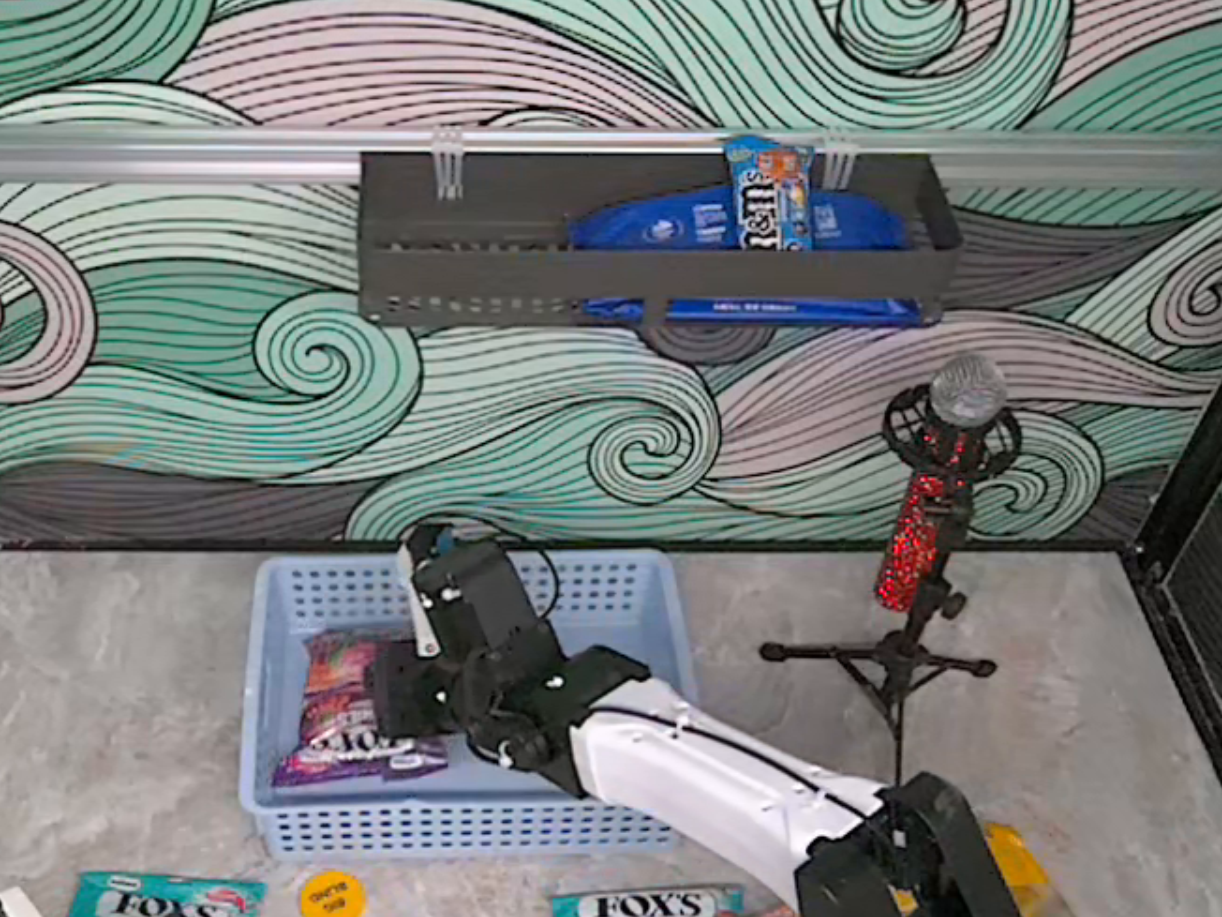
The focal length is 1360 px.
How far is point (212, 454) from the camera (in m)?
1.242
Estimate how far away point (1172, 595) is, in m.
1.267
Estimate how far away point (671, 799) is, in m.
0.708
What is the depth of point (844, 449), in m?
1.205
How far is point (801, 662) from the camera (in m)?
1.141
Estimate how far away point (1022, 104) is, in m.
0.963
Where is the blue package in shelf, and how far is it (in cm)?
(683, 218), 94.4 cm
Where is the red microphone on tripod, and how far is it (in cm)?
(945, 435), 97.7 cm
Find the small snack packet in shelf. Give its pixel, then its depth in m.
(773, 179), 0.928 m
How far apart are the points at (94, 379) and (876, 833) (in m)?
0.780
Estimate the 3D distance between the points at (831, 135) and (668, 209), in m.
0.134
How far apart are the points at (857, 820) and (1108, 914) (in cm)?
48.5
